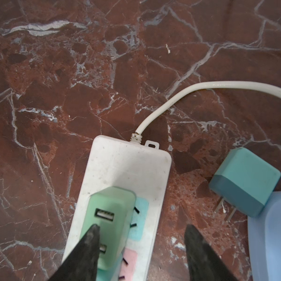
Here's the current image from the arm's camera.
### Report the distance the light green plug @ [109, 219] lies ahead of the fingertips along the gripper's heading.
0.7 centimetres from the fingertips.

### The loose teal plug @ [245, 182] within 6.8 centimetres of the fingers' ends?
No

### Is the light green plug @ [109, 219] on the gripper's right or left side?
The answer is left.

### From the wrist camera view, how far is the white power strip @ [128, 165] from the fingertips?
The gap is 6.3 centimetres.

